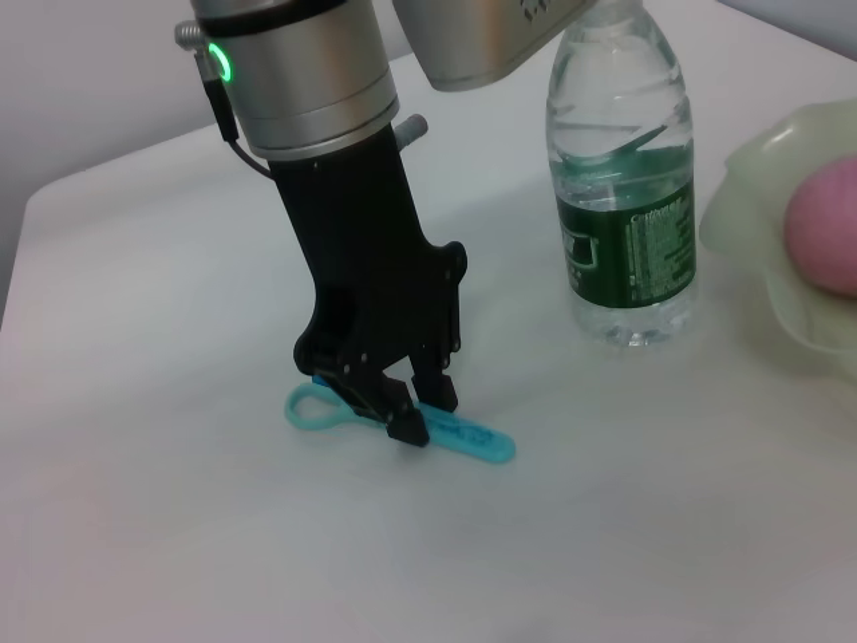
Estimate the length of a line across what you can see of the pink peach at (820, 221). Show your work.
Physical span: about 5.4 cm
Edges: (820, 169), (820, 288)
Apparent span = 288 - 169 = 119 px
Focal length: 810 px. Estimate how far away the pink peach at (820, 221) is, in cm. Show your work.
Distance from the camera = focal length * physical span / apparent span = 810 * 5.4 / 119 = 36.8 cm
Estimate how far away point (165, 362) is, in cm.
46.6
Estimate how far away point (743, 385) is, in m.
0.35
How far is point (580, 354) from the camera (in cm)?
39.3
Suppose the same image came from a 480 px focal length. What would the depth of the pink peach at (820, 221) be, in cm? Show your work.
Distance from the camera = focal length * physical span / apparent span = 480 * 5.4 / 119 = 21.8 cm
